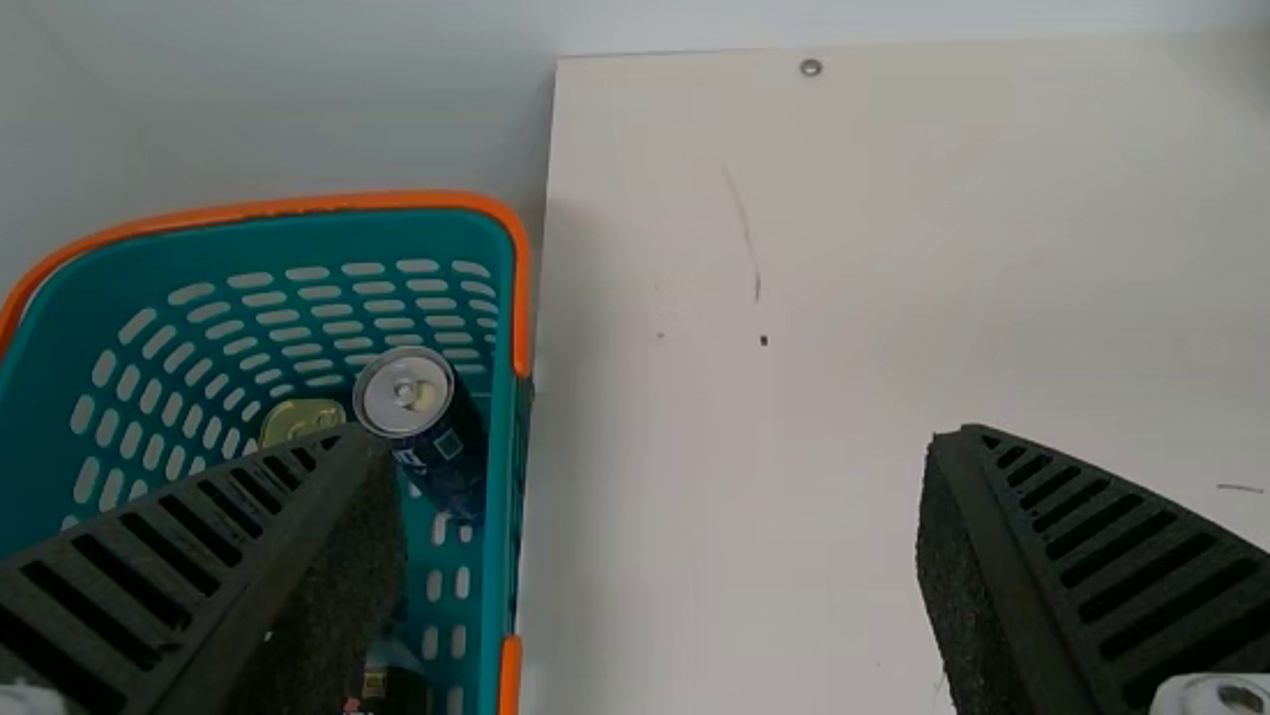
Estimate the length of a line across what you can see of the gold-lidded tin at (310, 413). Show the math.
Physical span ≈ 5.1 cm
Edges: (262, 428), (339, 404)
Apparent span = √((339 - 262)² + (428 - 404)²) = 81 px
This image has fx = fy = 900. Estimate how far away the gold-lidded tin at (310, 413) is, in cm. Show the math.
Distance from the camera = focal length · physical span / apparent span = 900 · 5.1 / 81 = 56.7 cm
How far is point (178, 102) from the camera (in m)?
0.635
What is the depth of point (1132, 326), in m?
0.499
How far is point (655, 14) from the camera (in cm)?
57.8
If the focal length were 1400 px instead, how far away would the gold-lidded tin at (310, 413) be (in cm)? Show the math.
Distance from the camera = focal length · physical span / apparent span = 1400 · 5.1 / 81 = 88.1 cm
